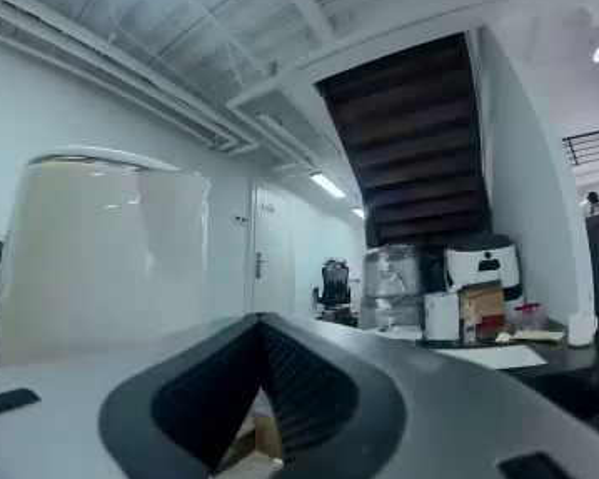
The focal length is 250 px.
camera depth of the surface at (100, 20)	1.1 meters
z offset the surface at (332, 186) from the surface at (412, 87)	2.3 meters
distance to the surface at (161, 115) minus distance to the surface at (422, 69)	0.4 meters
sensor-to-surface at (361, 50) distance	1.5 meters
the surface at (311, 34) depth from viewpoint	1.6 meters
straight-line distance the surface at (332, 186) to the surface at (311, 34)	2.7 meters
